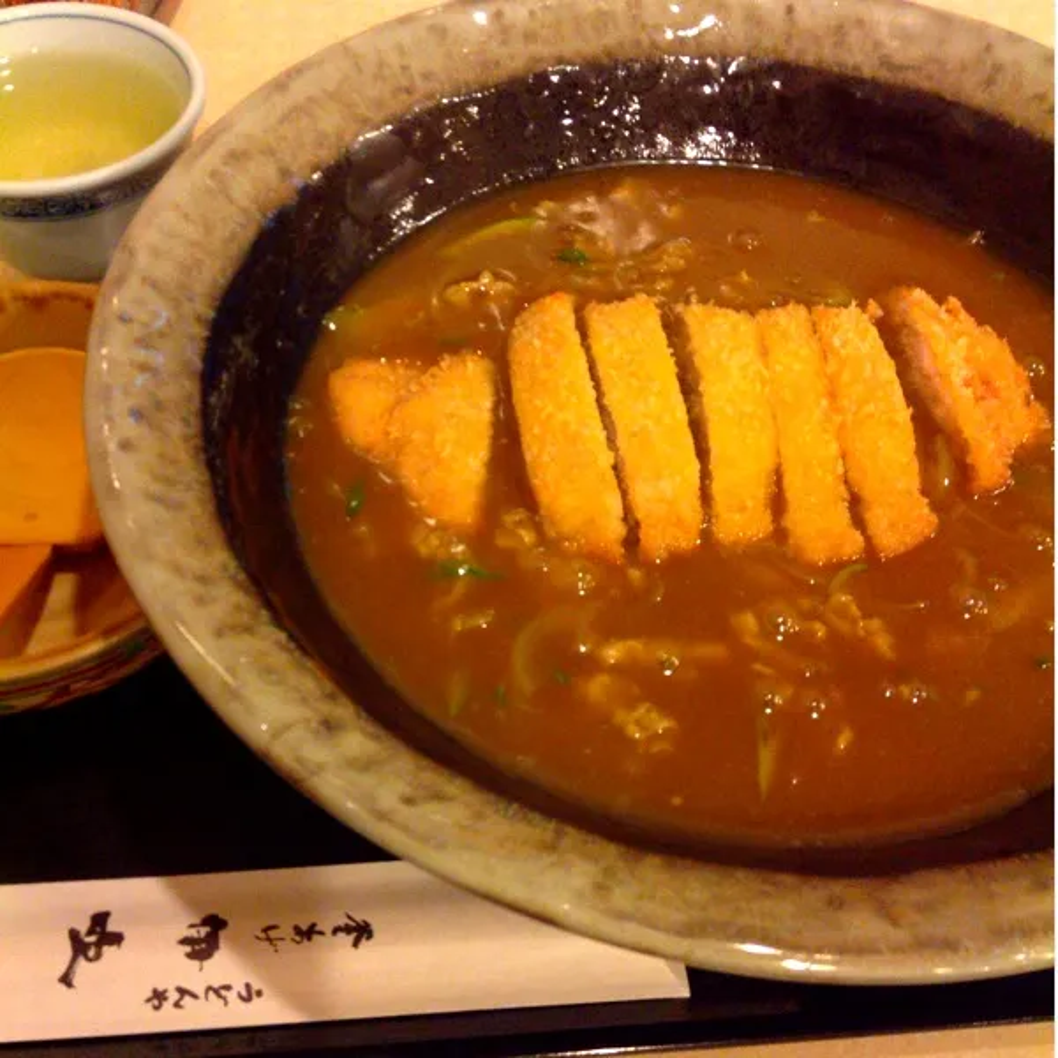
Tell me how far into the scene the point at (186, 334) sits, measured from the camera.
40.0 centimetres.
what is distance between the point at (0, 457) and the breaded pork cutlet at (565, 431)
15.7 centimetres.
What is the depth value of the breaded pork cutlet at (565, 431)?
42.9 centimetres.
What's the depth to the chopped green onion garnish at (462, 570)?
42.0 centimetres.
Let me check the distance from the chopped green onion garnish at (462, 570) to the point at (186, 334).
8.9 centimetres.
